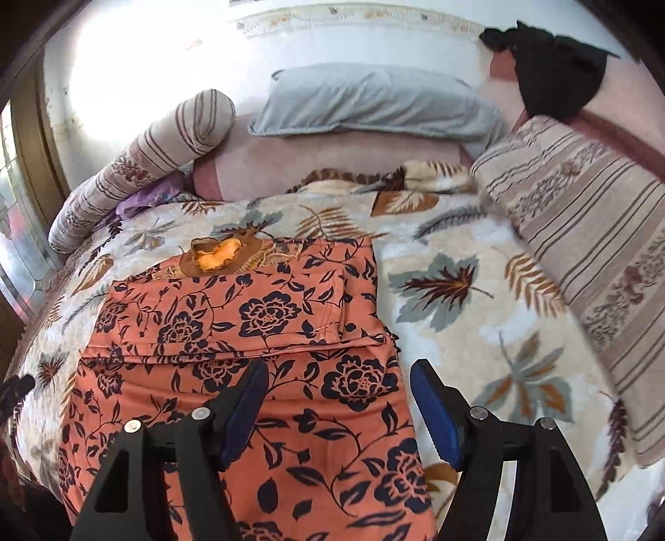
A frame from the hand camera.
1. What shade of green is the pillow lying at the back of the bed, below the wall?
It isn't green; it's a pale grey-blue.
2. What's the depth of the leaf-print quilt @ (477, 266) in this frame? Reply in plain English.
Estimated at 36.0 cm.
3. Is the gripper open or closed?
The gripper is open, with its fingers spread apart.
4. How far is point (536, 226) located from the leaf-print quilt @ (477, 266)? Reply in plain English.
Around 16.5 cm.
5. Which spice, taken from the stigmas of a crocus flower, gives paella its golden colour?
Saffron
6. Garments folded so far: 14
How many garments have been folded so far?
So far, 14 garments have been folded.
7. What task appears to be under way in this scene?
A garment or piece of fabric seems to be getting folded on a bed.
